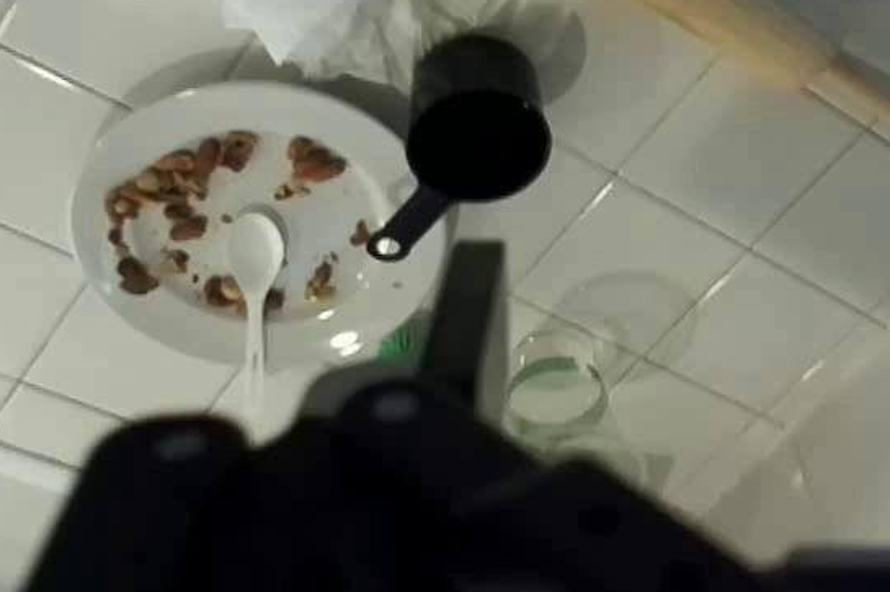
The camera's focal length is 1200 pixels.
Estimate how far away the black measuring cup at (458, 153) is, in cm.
63.5
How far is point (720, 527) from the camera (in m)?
0.902
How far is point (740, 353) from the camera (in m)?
0.843
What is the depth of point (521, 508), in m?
0.093
